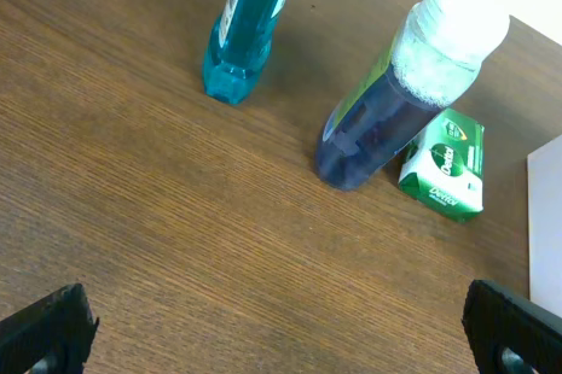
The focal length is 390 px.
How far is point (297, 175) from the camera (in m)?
0.26
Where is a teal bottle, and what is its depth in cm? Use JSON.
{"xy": [251, 19], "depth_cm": 21.2}
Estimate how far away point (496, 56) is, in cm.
45.4
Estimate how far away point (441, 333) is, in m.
0.23
